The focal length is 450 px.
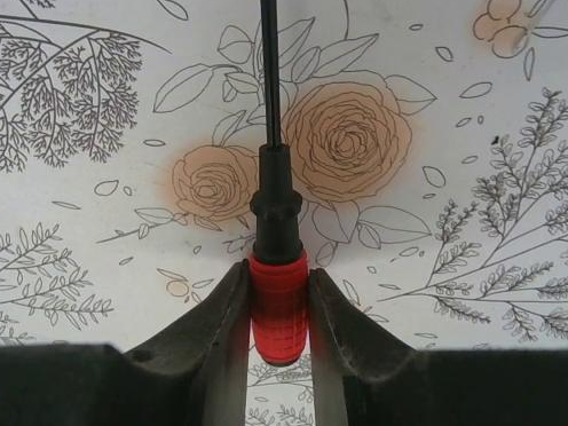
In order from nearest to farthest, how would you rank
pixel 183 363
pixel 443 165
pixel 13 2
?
1. pixel 183 363
2. pixel 13 2
3. pixel 443 165

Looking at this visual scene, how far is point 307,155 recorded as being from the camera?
0.135 m

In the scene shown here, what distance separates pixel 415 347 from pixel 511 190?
0.073 metres

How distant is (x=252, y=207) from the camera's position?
0.128 m

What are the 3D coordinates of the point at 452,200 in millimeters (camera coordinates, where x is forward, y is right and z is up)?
(145, 54, 4)

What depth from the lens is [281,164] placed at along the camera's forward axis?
0.390 ft

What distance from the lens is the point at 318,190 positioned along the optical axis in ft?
0.465

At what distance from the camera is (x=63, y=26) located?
11.6 centimetres

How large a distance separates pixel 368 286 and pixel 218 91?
0.086m

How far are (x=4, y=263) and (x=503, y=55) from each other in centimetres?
17.0

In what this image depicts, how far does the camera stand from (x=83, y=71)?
0.122 m

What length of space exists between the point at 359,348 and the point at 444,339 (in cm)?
11.2

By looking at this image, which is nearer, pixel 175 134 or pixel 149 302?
pixel 175 134

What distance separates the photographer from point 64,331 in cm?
17.0

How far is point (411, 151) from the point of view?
5.34 inches

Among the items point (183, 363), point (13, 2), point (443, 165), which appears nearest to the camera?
point (183, 363)

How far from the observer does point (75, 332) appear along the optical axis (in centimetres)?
17.0

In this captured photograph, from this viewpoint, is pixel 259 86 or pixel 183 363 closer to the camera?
pixel 183 363

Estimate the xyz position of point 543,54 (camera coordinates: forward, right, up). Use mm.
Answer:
(122, 71, 43)

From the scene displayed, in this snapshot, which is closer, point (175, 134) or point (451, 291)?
point (175, 134)

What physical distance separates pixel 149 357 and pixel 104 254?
8.8 centimetres

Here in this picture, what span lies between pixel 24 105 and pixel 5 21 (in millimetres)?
22

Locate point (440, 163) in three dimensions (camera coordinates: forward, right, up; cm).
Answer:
(13.8, 4.8, 1.5)
